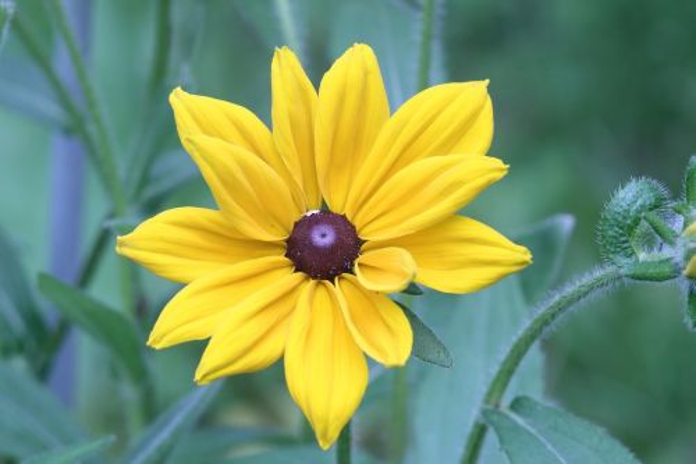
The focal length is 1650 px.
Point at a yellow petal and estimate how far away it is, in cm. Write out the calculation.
Pixel: (323, 362)
Edges: (313, 280), (333, 442)
Span in pixels = sqrt((333 - 313)^2 + (442 - 280)^2) = 163 px
Actual span ≈ 3.2 cm
Distance = focal length * actual span / span in pixels = 1650 * 3.2 / 163 = 32.4 cm
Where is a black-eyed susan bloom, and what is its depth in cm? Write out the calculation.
Pixel: (323, 229)
Edges: (153, 346), (485, 92)
Span in pixels = sqrt((485 - 153)^2 + (346 - 92)^2) = 418 px
Actual span ≈ 8.6 cm
Distance = focal length * actual span / span in pixels = 1650 * 8.6 / 418 = 33.9 cm
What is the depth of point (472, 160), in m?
0.331
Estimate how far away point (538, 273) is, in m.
0.471
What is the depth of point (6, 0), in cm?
40.4
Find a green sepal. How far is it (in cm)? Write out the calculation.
Pixel: (628, 219)
Edges: (607, 261), (650, 179)
Span in pixels = sqrt((650 - 607)^2 + (261 - 179)^2) = 93 px
Actual span ≈ 2.0 cm
Distance = focal length * actual span / span in pixels = 1650 * 2.0 / 93 = 35.5 cm
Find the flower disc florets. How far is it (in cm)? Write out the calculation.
Pixel: (323, 245)
Edges: (287, 244), (359, 247)
Span in pixels = sqrt((359 - 287)^2 + (247 - 244)^2) = 72 px
Actual span ≈ 1.5 cm
Distance = focal length * actual span / span in pixels = 1650 * 1.5 / 72 = 34.4 cm
